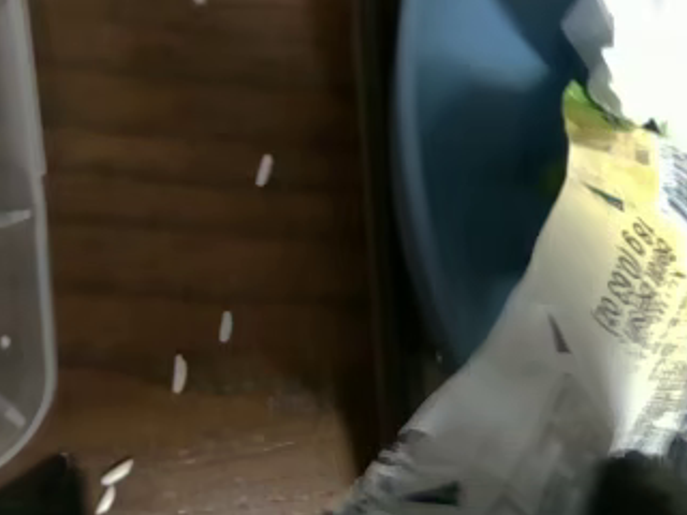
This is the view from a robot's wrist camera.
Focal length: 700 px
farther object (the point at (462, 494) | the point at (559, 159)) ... the point at (559, 159)
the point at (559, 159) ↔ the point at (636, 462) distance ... 9 cm
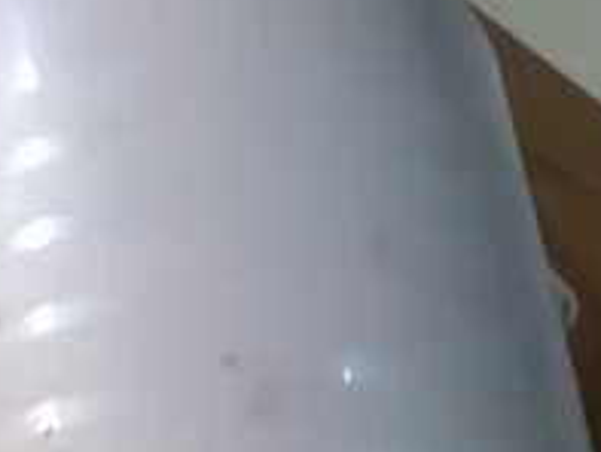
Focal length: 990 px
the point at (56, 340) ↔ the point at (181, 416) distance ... 1 cm
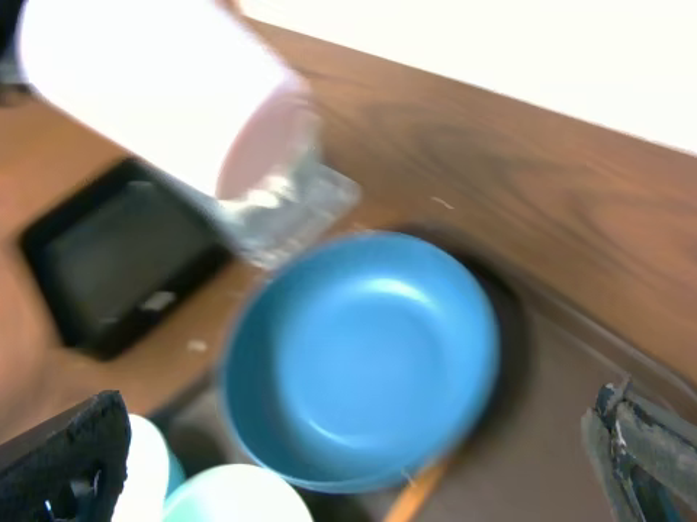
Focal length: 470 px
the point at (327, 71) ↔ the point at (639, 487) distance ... 72 cm
